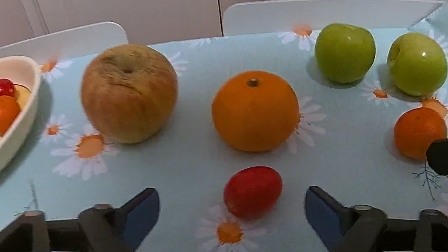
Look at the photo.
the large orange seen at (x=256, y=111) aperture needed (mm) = 55
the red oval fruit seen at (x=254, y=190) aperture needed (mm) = 34
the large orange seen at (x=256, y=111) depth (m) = 0.193
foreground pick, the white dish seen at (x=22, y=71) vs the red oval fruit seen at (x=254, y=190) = red oval fruit
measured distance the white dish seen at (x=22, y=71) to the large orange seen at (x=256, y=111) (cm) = 26.1
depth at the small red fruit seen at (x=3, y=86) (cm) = 26.0
